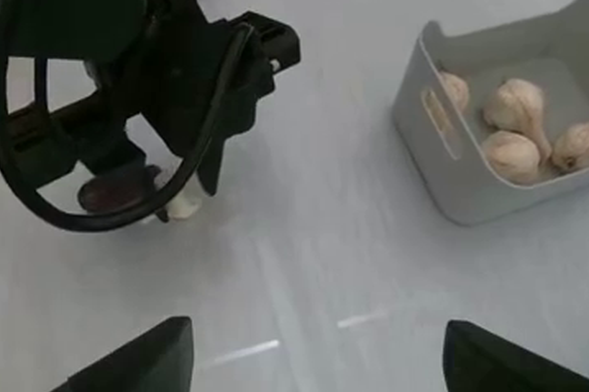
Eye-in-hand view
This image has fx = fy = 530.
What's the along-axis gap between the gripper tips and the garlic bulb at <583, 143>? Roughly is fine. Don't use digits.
thirty-one centimetres
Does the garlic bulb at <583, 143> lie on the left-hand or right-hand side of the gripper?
right
